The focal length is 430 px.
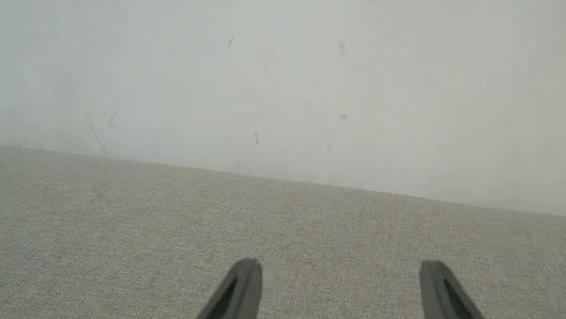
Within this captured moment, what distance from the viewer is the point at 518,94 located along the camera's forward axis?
0.504 m

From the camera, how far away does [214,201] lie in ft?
1.440

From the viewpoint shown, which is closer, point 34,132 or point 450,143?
point 450,143

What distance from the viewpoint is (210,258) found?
13.72 inches

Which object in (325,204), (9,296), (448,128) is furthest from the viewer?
(448,128)

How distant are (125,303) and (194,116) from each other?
0.384m

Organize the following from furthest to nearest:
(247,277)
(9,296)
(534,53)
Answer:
(534,53), (9,296), (247,277)

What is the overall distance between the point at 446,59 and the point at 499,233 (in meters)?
0.227

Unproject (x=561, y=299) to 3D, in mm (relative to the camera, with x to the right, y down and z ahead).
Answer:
(223, 111, 305)

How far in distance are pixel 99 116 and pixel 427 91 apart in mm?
485

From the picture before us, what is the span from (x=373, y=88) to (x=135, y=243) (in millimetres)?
343

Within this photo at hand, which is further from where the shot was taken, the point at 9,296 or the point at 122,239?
the point at 122,239

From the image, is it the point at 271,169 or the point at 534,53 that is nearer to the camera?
the point at 534,53

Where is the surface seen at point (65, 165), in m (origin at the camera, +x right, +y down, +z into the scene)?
(-0.251, 0.009, 0.534)

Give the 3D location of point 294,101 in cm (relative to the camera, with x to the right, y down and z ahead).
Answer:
(1.7, -7.7, 59.5)

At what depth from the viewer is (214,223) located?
1.310ft

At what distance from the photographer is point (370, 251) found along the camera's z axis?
358 mm

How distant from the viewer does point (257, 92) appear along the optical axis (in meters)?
0.605

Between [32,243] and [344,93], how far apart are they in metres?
0.382

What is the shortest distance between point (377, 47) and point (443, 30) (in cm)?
7.9

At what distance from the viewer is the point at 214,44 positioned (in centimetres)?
59.4

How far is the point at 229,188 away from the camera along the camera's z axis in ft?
1.558

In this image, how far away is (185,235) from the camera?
37.8 centimetres
